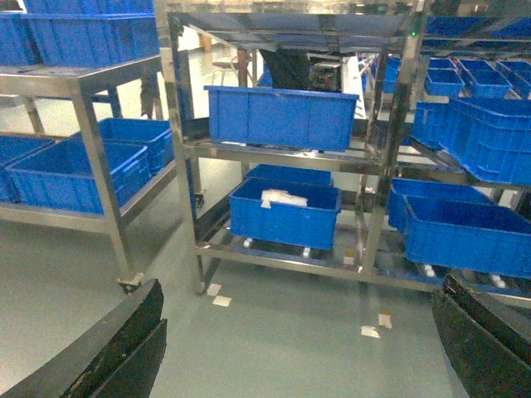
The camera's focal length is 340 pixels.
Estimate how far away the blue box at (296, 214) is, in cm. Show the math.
True size ≈ 40.5 cm
Endpoints: (231, 206), (335, 219)
Apparent size = sqrt((335 - 231)^2 + (219 - 206)^2) = 105 px
Depth = focal length * true size / apparent size = 340 * 40.5 / 105 = 131.1 cm
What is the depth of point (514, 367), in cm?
7.4
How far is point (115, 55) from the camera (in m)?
1.215
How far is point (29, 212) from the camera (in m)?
1.297
